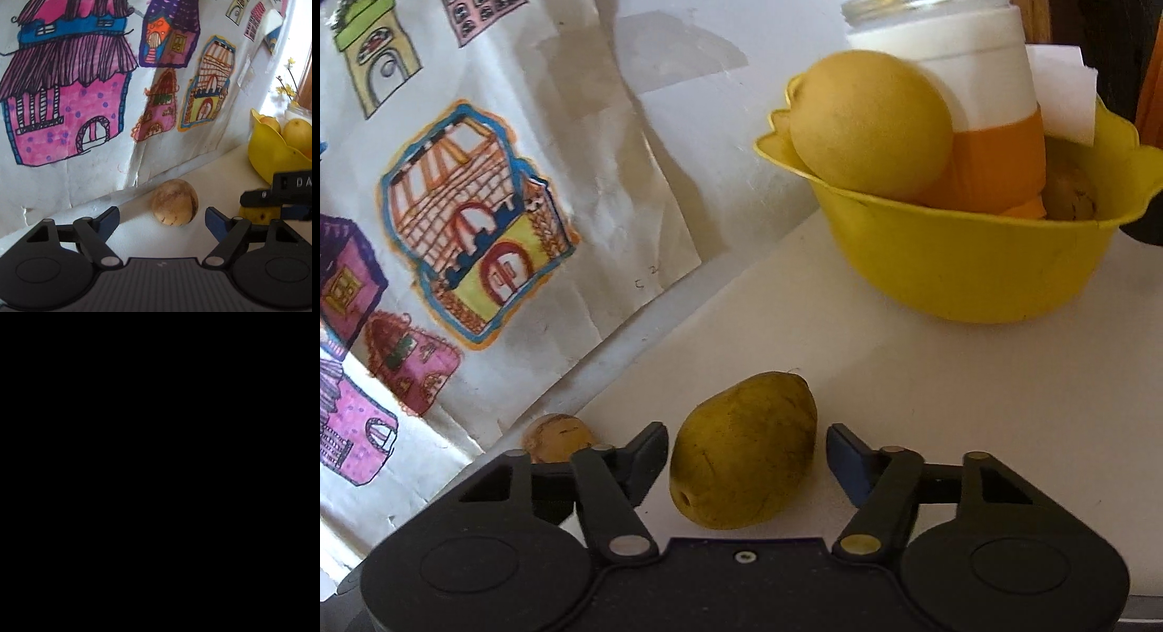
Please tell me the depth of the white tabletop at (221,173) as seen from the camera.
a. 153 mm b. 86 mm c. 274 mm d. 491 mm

c

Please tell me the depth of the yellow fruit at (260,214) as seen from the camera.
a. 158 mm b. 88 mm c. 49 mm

a

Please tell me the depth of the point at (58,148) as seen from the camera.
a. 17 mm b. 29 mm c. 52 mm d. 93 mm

d

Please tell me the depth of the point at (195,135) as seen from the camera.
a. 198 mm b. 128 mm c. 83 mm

a

